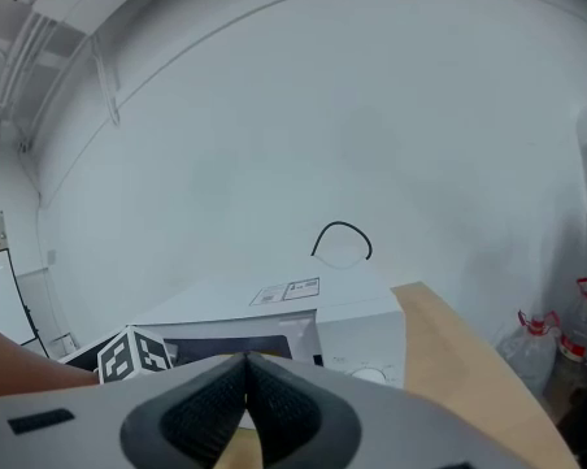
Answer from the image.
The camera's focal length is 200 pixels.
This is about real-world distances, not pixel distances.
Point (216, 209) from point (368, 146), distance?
About 0.632 m.

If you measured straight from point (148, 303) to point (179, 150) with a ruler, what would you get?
About 0.870 m.

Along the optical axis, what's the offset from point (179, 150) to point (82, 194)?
About 0.115 m.

